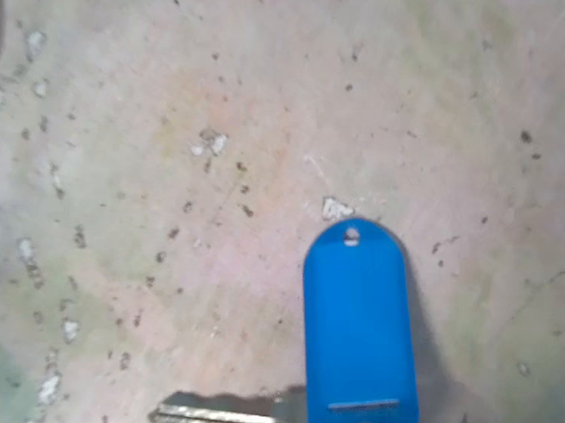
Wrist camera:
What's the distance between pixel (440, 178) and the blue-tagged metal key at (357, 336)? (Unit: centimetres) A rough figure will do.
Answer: 4 centimetres
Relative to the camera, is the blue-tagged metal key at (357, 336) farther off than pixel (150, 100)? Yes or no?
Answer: no
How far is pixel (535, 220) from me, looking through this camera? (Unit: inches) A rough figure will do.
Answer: 4 inches
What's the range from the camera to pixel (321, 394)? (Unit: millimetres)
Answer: 97 millimetres
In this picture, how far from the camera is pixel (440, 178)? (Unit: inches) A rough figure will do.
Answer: 4 inches
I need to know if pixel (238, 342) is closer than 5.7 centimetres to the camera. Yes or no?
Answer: no
